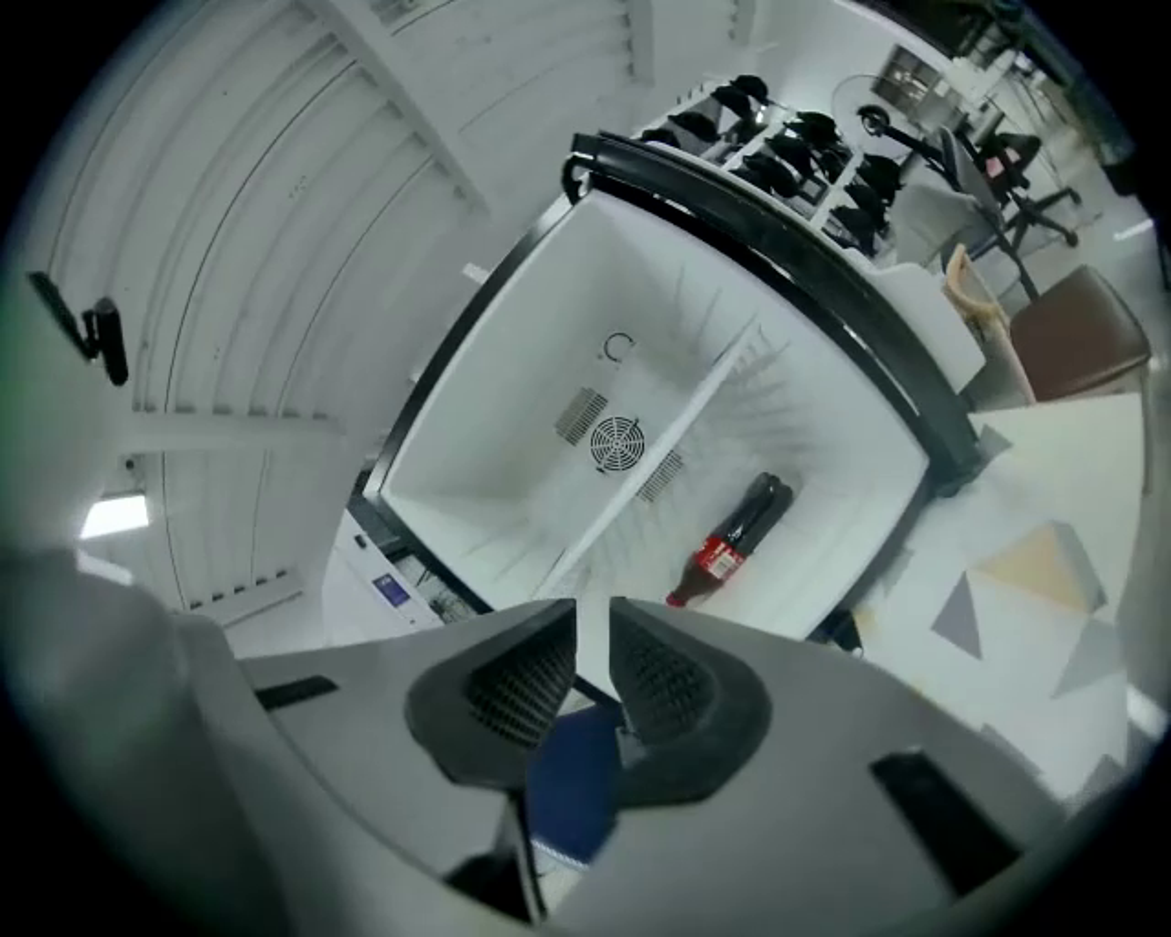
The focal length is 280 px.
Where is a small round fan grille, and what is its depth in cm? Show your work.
Location: (619, 443)
Edge pixels: (617, 416), (617, 471)
Apparent size = 471 - 416 = 55 px
Real size: about 8.1 cm
Depth = focal length * real size / apparent size = 280 * 8.1 / 55 = 41.2 cm
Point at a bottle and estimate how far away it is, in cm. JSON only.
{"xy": [732, 535], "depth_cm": 34.3}
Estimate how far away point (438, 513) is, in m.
0.278
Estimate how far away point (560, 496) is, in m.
0.425
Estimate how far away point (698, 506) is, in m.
0.394
